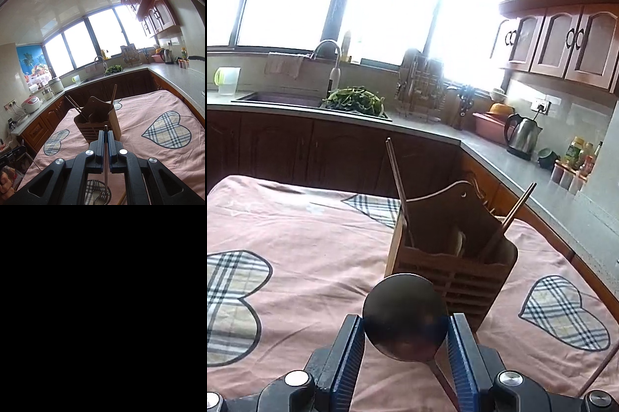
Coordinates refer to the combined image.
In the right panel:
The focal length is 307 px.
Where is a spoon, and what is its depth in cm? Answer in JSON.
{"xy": [405, 323], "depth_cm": 11.5}
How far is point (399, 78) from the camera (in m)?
1.592
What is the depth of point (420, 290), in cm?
12.0
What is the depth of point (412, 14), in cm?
167.4
